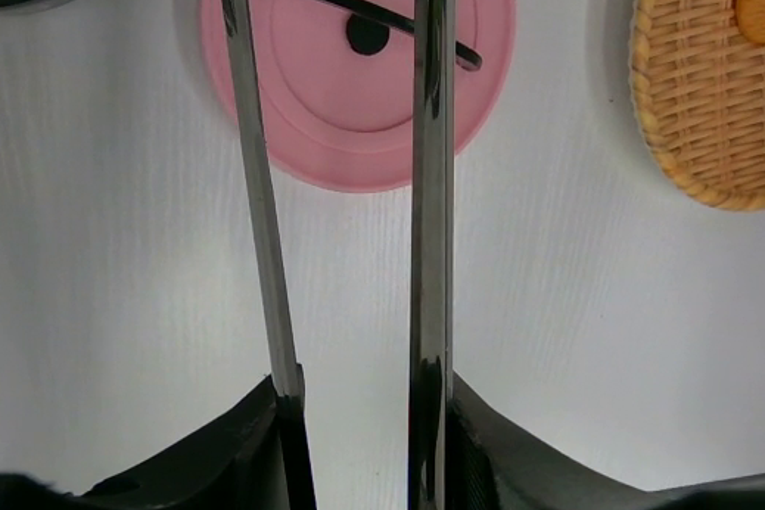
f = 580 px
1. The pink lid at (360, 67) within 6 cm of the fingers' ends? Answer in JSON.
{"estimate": false}
